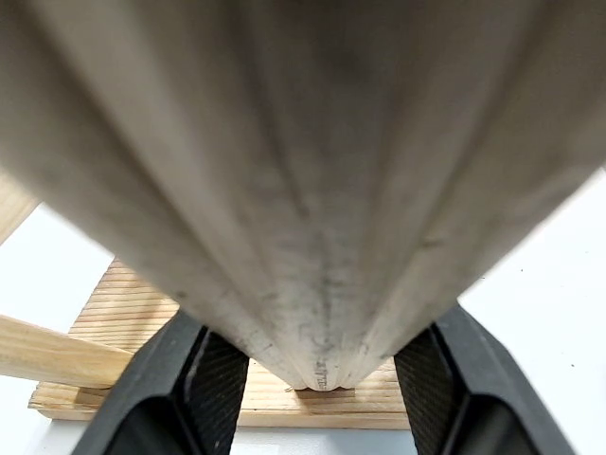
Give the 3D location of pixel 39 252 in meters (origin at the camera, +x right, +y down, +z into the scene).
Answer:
(-0.290, 0.007, 0.305)

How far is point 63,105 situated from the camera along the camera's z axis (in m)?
0.031

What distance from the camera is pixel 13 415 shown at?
0.632 ft

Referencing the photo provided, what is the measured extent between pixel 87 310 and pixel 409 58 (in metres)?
0.263

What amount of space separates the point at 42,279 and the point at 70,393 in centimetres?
16.4

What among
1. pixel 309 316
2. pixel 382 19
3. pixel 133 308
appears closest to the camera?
pixel 382 19

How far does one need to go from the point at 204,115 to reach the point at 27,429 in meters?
0.272

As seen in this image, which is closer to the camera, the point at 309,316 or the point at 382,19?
the point at 382,19

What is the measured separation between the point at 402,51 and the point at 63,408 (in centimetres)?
24.7

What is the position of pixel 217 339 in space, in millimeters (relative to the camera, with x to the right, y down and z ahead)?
(-22, 22, 67)

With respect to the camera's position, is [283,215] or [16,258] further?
[16,258]

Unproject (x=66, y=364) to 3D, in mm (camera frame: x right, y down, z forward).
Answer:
(-120, 58, 141)

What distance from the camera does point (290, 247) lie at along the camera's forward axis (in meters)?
0.045

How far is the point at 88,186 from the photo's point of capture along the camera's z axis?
0.037 metres

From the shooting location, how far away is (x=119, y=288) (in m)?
0.219

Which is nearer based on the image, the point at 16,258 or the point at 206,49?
the point at 206,49

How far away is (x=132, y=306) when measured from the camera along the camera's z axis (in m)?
0.206

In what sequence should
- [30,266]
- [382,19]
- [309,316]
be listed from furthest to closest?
1. [30,266]
2. [309,316]
3. [382,19]

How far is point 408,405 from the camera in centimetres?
7.6

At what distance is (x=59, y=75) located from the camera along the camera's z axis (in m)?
0.030

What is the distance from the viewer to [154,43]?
0.092 feet
